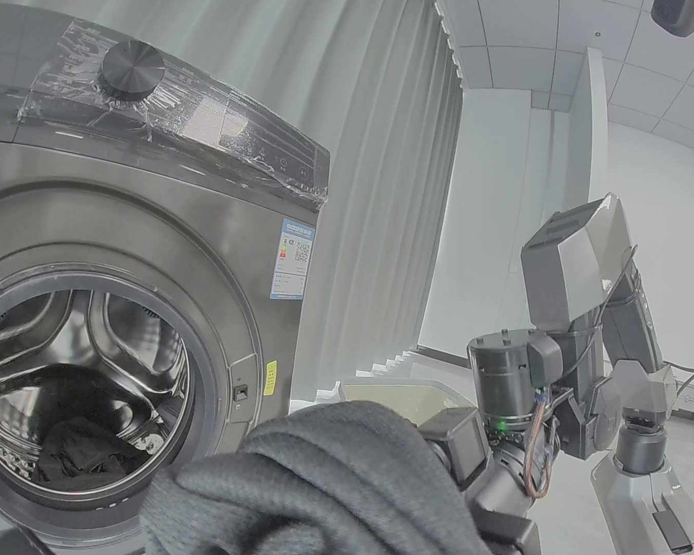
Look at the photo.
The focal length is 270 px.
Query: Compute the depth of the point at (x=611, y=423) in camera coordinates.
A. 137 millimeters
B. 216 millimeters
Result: A
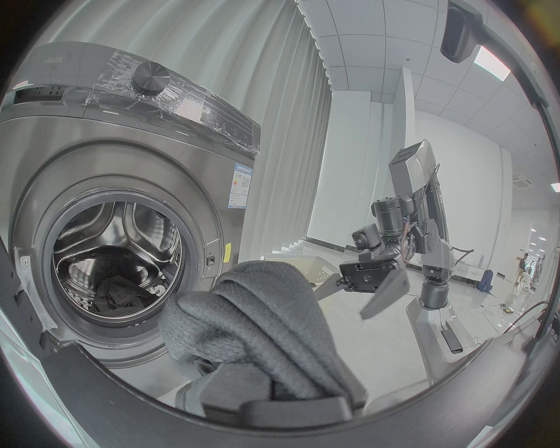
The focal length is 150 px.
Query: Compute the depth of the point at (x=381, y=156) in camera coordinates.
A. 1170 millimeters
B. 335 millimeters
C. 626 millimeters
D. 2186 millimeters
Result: D
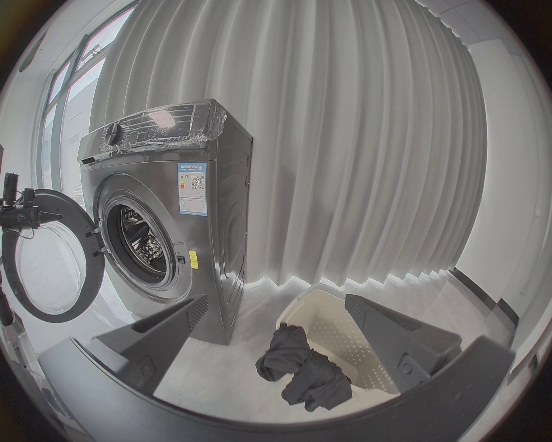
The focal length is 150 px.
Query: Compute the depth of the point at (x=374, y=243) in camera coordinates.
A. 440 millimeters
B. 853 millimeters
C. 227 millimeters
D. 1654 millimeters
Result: B
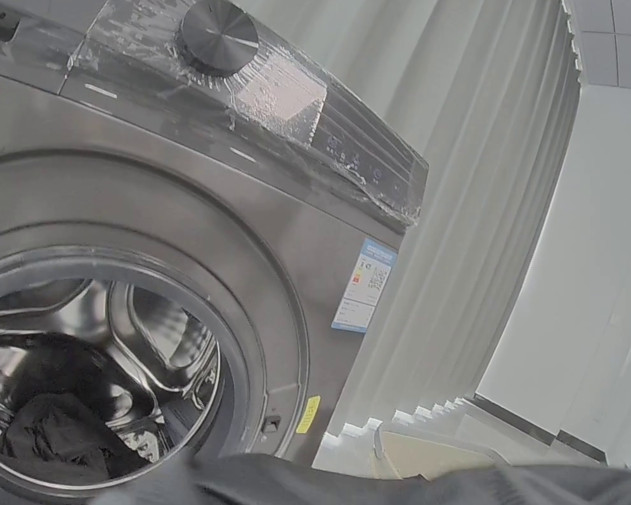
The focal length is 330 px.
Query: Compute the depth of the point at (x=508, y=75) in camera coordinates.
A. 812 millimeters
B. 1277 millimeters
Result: B
